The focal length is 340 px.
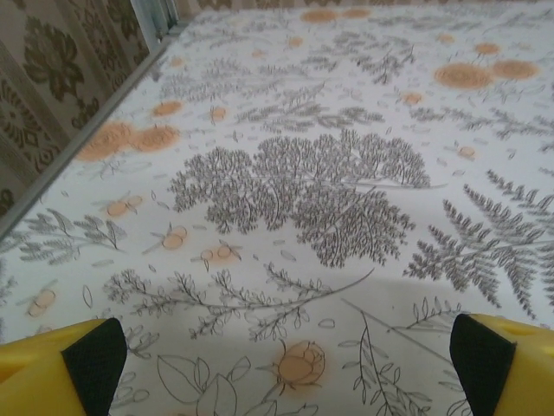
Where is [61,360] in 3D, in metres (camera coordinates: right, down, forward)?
(-0.045, 0.031, 0.069)

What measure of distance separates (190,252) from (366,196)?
0.332ft

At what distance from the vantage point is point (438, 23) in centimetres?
33.0

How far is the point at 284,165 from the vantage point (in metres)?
0.213

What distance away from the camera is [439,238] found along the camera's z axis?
0.168 meters

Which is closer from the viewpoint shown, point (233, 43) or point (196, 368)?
point (196, 368)

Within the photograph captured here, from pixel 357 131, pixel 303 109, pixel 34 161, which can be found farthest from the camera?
pixel 34 161

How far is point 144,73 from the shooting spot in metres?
0.319

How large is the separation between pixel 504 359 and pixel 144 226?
0.572 feet

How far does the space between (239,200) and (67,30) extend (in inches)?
11.22

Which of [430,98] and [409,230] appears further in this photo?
[430,98]

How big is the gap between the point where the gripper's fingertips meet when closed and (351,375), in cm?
5.5

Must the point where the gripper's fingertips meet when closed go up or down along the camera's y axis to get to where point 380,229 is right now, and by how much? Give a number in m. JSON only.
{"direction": "up", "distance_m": 0.024}

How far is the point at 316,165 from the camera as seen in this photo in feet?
0.691

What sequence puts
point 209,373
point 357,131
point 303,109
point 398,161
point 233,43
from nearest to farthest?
1. point 209,373
2. point 398,161
3. point 357,131
4. point 303,109
5. point 233,43

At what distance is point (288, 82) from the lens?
0.281 meters

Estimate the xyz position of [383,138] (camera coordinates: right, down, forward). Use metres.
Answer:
(0.069, -0.046, 0.223)

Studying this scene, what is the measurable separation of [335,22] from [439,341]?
33.3cm

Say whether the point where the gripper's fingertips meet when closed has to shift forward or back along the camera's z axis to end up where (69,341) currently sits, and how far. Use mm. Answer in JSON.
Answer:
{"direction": "back", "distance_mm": 18}

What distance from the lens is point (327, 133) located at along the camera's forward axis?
232 mm

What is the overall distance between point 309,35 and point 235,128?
0.528 ft

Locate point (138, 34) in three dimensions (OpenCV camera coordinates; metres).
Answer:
(-0.184, -0.226, 0.433)

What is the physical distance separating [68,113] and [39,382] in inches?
13.51

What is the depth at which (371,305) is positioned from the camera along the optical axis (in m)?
0.148

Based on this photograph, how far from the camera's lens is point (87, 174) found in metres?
0.226

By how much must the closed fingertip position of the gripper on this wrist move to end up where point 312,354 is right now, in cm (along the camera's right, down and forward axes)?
(1.1, 2.5, 4.3)

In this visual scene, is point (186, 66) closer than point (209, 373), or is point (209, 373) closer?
point (209, 373)
